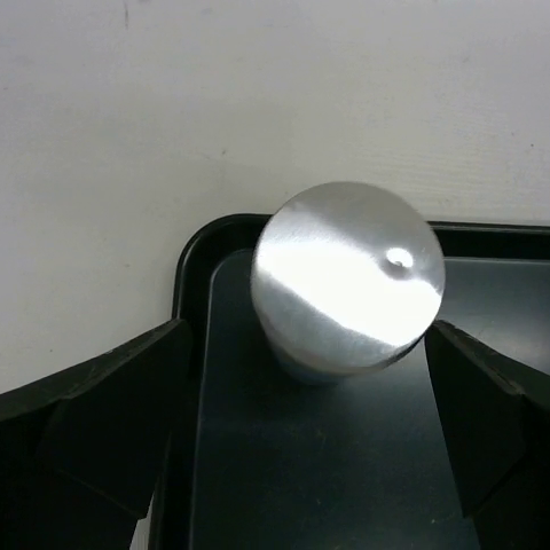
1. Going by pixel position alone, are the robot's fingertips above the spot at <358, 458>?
Yes.
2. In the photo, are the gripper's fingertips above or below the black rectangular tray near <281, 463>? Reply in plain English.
In the photo, the gripper's fingertips are above the black rectangular tray near <281, 463>.
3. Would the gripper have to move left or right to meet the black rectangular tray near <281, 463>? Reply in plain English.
To center on the black rectangular tray near <281, 463>, the arm must translate left.
